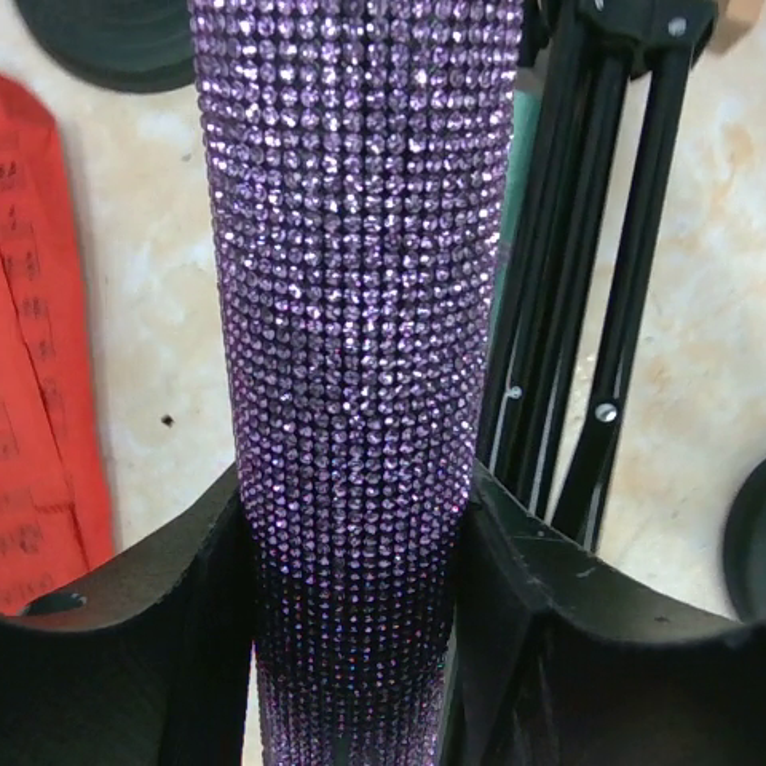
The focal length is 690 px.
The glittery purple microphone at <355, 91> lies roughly nine centimetres from the fingertips.
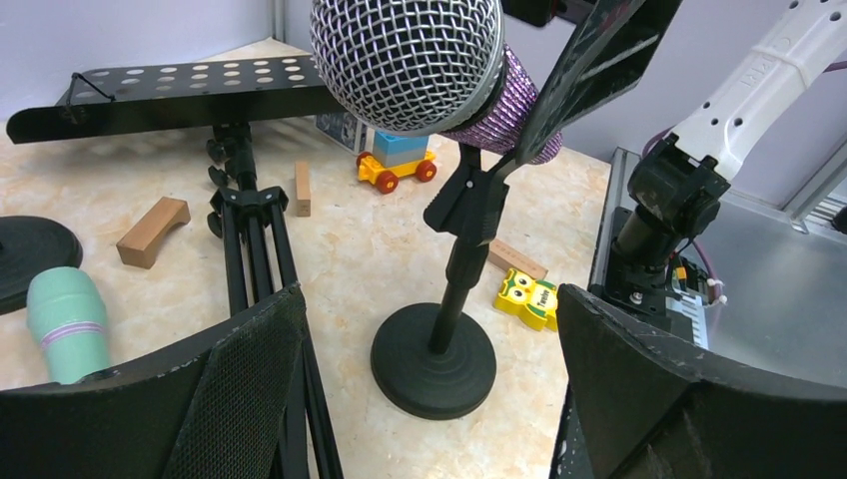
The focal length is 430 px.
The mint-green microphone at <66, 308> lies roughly thirty-one centimetres from the fingertips.
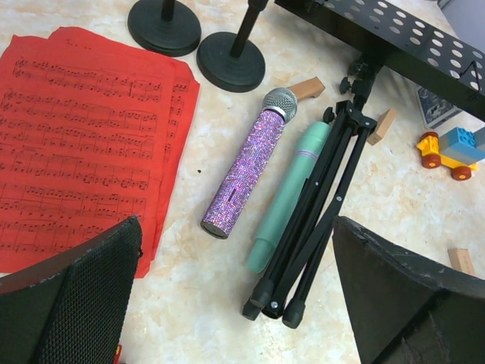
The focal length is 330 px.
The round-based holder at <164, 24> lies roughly forty-three centimetres from the fingertips.
